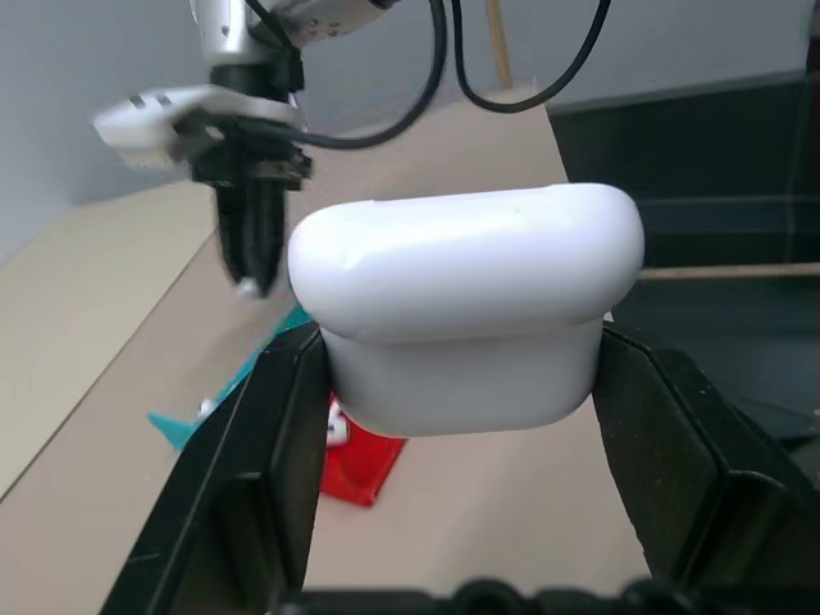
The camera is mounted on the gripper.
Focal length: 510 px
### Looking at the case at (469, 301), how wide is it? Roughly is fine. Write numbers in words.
Forty-five millimetres

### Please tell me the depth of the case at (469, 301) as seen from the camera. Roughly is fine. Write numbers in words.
Seventy-three millimetres

